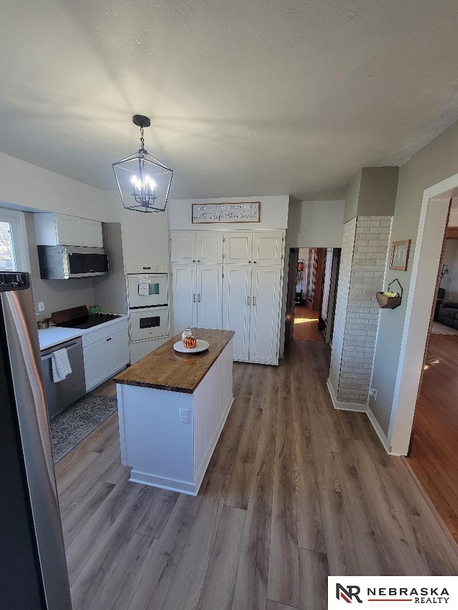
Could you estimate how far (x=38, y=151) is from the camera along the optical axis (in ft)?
7.67

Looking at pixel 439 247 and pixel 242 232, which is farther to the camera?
pixel 242 232

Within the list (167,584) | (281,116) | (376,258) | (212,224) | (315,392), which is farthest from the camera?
(212,224)

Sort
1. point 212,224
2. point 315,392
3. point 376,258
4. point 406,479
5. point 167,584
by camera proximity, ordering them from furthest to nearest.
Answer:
point 212,224 → point 315,392 → point 376,258 → point 406,479 → point 167,584

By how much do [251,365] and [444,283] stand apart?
711 centimetres

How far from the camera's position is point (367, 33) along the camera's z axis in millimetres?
1048

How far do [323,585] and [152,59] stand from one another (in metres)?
2.85

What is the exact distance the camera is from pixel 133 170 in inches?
101

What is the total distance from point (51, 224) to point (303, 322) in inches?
239

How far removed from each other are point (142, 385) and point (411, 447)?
248cm

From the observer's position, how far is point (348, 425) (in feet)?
8.82

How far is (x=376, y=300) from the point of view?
8.57 feet

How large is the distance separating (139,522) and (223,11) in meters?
2.74

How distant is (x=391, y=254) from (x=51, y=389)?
3778 mm

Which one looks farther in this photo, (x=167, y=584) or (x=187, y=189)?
(x=187, y=189)

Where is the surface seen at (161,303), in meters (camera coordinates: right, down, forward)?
(-1.13, -0.02, 4.16)

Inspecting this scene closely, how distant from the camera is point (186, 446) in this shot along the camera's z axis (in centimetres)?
181

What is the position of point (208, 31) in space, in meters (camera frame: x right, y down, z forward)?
(-0.09, -1.16, 1.05)

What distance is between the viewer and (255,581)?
4.46 ft

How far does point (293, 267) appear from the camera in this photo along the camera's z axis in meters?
4.77

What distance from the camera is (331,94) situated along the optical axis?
1.43m

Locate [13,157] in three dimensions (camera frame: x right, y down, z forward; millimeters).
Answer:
(-2124, -1451, 2447)
